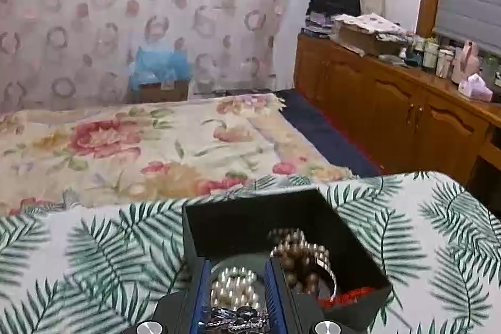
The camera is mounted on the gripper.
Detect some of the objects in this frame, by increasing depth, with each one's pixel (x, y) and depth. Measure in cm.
- white pearl necklace: [233, 288], 24.3 cm
- black box: [216, 231], 28.8 cm
- wooden cabinet: [449, 138], 122.0 cm
- pink bottle: [466, 63], 124.9 cm
- wooden cabinet: [392, 100], 150.5 cm
- cardboard box: [350, 38], 172.3 cm
- cardboard box: [178, 90], 186.7 cm
- wooden cabinet: [340, 87], 186.9 cm
- blue plastic bag: [149, 67], 189.7 cm
- wooden cabinet: [309, 66], 213.5 cm

